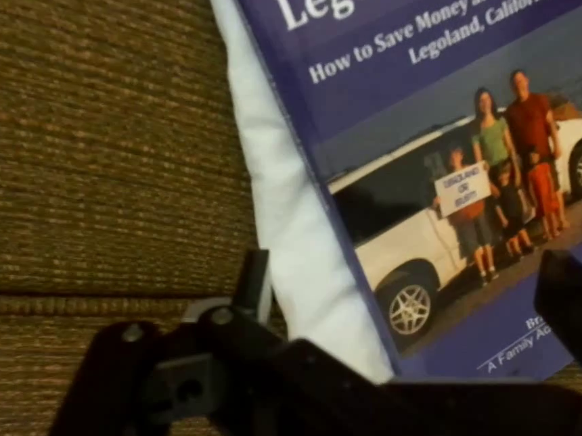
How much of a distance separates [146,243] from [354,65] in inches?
3.71

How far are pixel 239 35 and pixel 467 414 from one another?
119mm

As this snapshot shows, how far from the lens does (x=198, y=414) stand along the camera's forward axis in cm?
11.7

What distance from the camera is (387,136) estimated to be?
0.539 feet

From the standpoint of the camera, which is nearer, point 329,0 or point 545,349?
point 329,0

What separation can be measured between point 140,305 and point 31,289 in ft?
0.119

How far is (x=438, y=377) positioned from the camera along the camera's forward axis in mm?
192

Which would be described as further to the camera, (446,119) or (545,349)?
(545,349)

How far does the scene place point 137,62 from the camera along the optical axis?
0.158 meters

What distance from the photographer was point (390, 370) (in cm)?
18.6

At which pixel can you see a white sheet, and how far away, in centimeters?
(300,255), 17.1 centimeters

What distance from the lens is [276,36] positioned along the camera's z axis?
0.146 m

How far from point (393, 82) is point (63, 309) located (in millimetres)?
135

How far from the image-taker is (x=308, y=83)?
0.152 metres

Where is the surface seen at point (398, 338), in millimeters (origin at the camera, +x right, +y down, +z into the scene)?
(40, 45, 182)

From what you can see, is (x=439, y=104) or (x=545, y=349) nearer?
(x=439, y=104)

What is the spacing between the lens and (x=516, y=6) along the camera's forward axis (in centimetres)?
17.0

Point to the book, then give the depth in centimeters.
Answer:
(480, 192), 18.2 centimeters

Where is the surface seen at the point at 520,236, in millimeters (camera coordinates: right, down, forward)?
(90, 7, 192)
